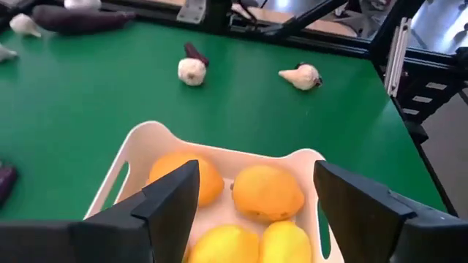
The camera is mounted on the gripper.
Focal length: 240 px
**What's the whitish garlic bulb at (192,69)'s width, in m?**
roughly 0.044 metres

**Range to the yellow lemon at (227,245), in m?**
That's 0.200 metres.

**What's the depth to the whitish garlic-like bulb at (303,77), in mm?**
It's 414 millimetres away.

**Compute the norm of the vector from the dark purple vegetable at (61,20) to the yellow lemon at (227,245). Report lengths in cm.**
My estimate is 47.6 centimetres.

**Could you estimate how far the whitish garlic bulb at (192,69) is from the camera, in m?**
Maybe 0.374 metres.

